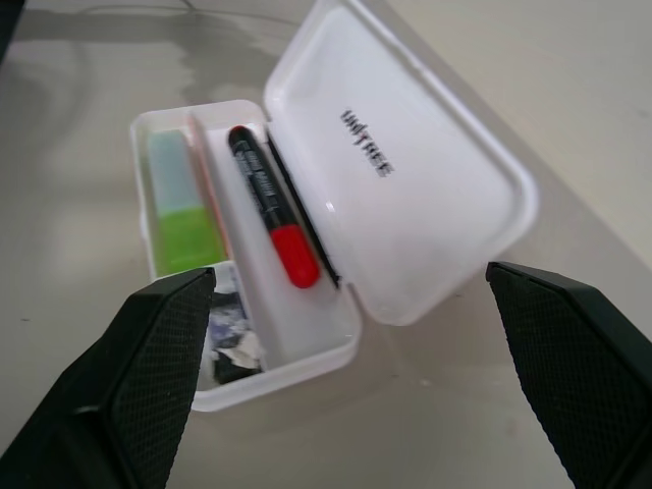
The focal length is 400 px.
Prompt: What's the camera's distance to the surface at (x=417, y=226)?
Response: About 18.0 cm

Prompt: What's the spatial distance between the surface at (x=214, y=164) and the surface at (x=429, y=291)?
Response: About 16.9 cm

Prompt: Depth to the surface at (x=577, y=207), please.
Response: About 26.1 cm

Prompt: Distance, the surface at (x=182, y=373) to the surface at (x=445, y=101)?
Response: About 15.8 cm

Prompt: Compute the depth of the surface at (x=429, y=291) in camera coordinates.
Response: About 17.0 cm

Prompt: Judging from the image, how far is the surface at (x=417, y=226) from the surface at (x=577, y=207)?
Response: About 15.0 cm

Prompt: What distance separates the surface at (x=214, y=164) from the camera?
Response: About 26.8 cm

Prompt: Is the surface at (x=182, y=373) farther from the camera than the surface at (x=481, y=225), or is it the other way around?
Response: The surface at (x=481, y=225)

